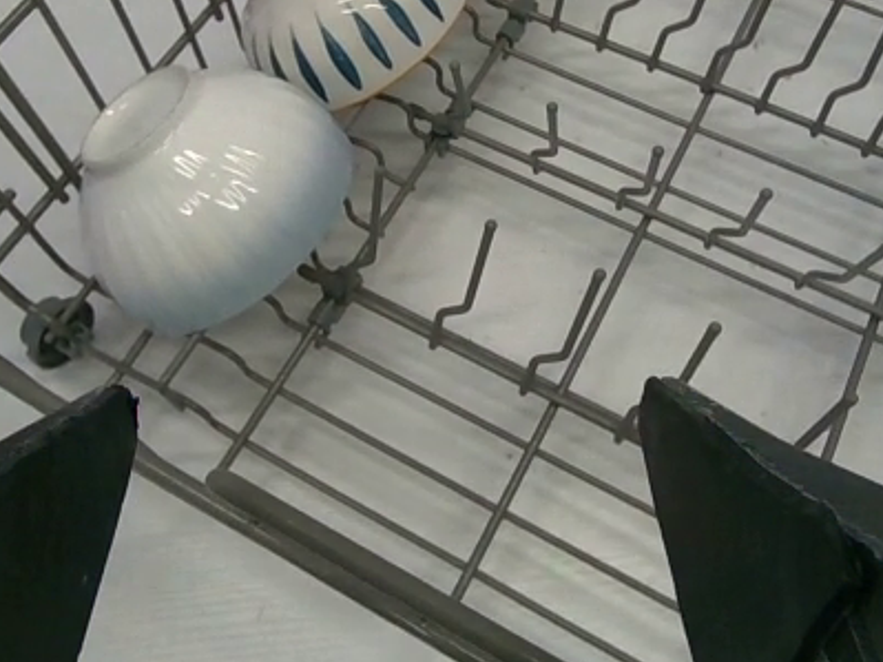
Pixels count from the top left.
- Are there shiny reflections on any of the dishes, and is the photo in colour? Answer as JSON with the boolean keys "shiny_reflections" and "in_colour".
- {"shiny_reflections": true, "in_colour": true}
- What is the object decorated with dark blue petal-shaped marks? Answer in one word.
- Bowl
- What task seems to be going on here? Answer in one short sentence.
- A gripper seems to be loading or unloading dishes in a dishwasher rack.
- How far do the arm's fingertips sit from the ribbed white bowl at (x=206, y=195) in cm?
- Distance from the fingertips to the ribbed white bowl at (x=206, y=195): 17.6 cm.
